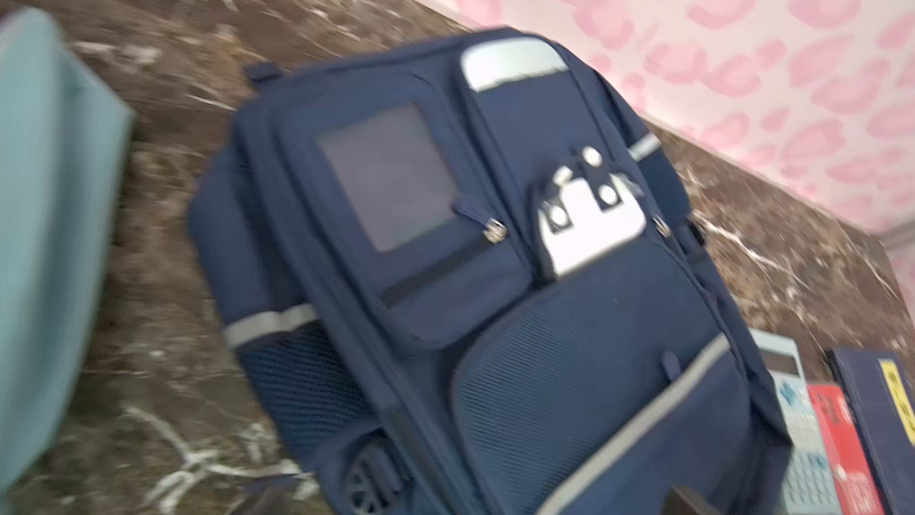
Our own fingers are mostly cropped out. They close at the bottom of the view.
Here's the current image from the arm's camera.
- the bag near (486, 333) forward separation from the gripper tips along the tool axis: 14 centimetres
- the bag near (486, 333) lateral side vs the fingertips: right
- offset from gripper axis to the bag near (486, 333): 1 centimetre to the right, 4 centimetres down
